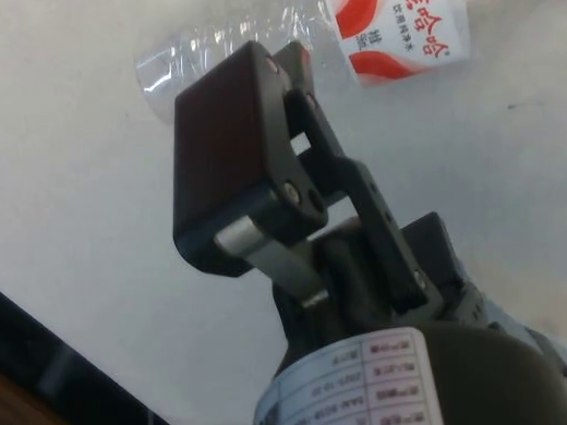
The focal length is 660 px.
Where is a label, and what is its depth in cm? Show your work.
Position in the image: (399, 13)
Edges: (336, 26), (464, 7)
Size in pixels = √((464 − 336)² + (26 − 7)²) = 129 px
Physical size ≈ 5.3 cm
Depth = focal length × physical size / size in pixels = 660 × 5.3 / 129 = 27.1 cm
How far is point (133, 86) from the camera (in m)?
0.409
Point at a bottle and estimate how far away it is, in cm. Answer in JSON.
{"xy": [375, 24], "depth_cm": 28.2}
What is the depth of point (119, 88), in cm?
41.2
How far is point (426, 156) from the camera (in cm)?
39.5
